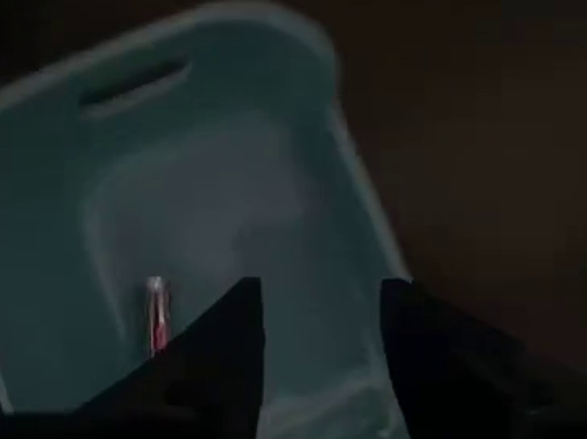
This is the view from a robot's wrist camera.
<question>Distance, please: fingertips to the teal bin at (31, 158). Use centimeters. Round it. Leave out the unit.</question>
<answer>10</answer>
